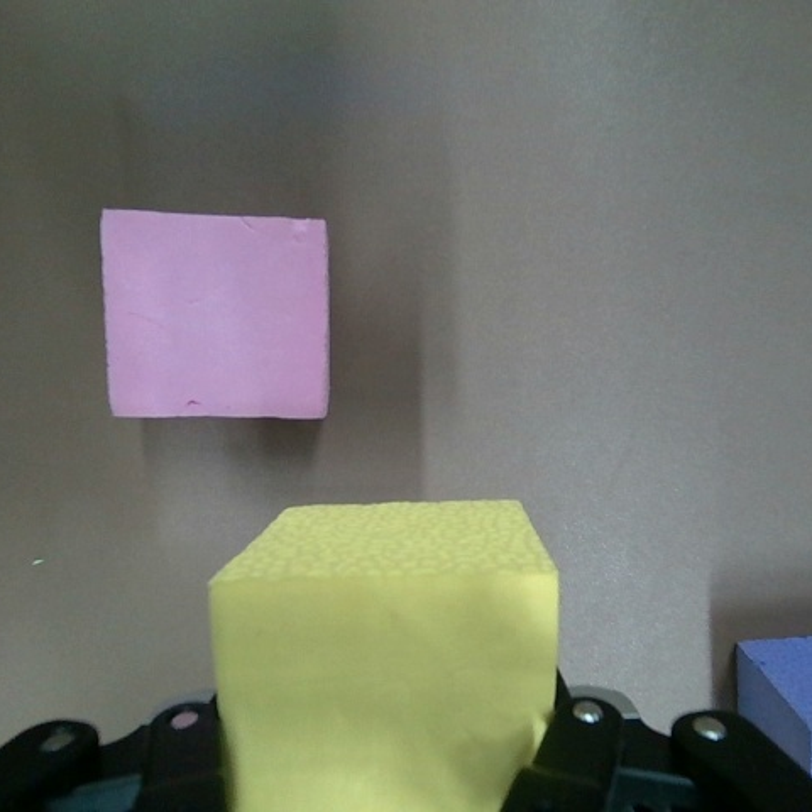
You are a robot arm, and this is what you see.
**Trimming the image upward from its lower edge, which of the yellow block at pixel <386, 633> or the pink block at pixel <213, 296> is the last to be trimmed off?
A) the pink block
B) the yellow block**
A)

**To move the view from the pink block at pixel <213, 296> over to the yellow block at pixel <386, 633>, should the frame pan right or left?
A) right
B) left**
A)

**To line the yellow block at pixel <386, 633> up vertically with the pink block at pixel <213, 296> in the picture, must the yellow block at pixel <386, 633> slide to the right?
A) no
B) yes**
A)

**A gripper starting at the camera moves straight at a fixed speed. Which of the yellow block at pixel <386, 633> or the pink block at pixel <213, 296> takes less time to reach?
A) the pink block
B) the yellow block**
B)

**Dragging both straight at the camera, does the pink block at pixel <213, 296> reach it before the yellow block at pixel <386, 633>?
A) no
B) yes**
A)

